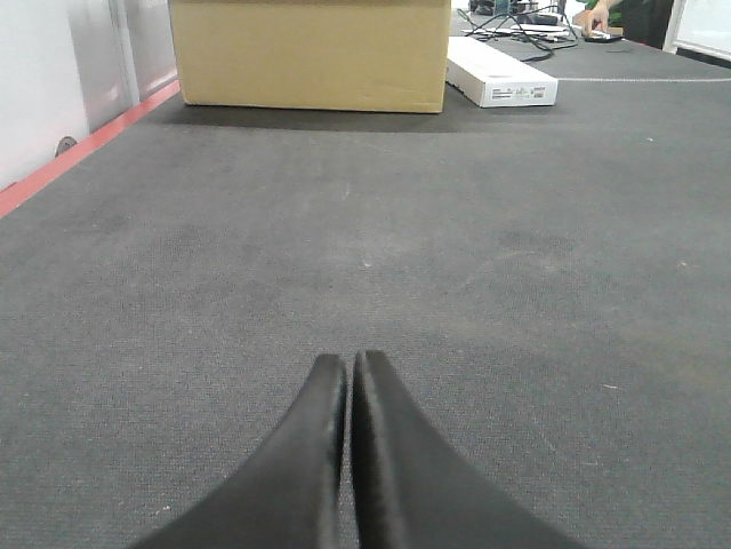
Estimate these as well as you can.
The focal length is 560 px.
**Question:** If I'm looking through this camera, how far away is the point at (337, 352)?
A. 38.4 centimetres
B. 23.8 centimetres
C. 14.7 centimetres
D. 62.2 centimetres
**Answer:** A

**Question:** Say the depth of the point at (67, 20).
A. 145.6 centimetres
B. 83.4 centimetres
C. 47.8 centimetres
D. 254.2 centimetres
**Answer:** B

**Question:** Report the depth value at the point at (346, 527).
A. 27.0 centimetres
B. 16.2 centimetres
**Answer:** A

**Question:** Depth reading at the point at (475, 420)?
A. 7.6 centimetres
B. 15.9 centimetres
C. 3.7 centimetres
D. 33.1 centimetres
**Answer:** D

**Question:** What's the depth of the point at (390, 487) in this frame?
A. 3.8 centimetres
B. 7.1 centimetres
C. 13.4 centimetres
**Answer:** B

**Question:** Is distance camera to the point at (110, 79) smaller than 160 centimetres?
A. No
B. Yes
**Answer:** B

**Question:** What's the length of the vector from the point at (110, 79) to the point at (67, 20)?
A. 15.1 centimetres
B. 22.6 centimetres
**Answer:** A

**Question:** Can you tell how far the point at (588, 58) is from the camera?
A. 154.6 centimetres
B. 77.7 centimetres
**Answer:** A

